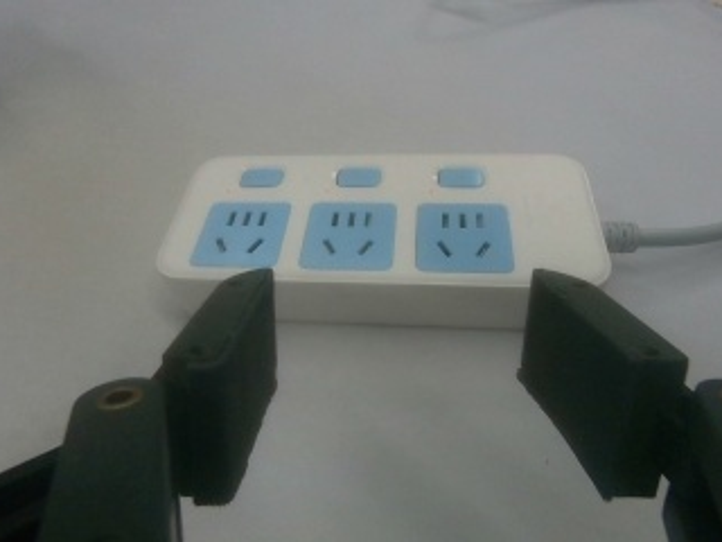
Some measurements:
Operator: Need the farther of pixel (499, 77) and pixel (450, 202) from the camera.
a: pixel (499, 77)
b: pixel (450, 202)
Robot: a
Operator: I'd like to know the distance between pixel (107, 364) and pixel (538, 102).
a: 0.257 meters
b: 0.173 meters
c: 0.380 meters
Robot: a
Operator: Determine whether pixel (538, 102) is located at a distance greater than 0.55 meters from the camera.
a: Yes
b: No
Robot: b
